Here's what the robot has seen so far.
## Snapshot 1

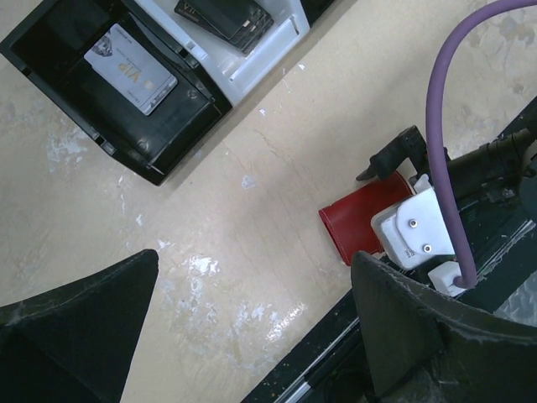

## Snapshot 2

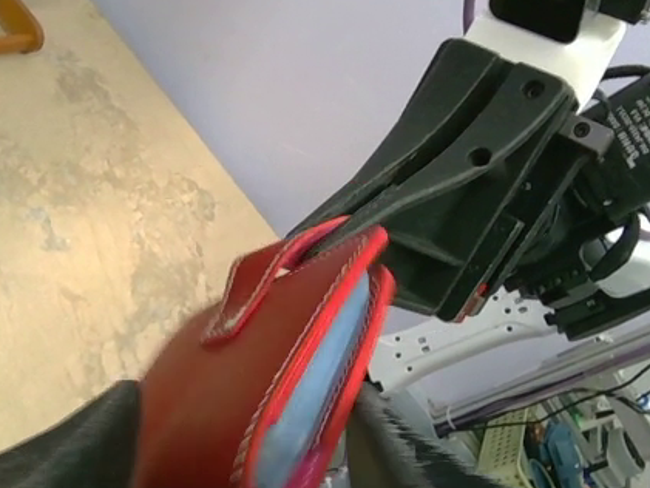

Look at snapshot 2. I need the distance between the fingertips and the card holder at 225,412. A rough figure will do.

2 cm

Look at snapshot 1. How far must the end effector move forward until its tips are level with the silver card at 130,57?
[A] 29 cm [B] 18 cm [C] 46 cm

A

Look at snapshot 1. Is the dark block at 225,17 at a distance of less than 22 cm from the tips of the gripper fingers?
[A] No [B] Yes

A

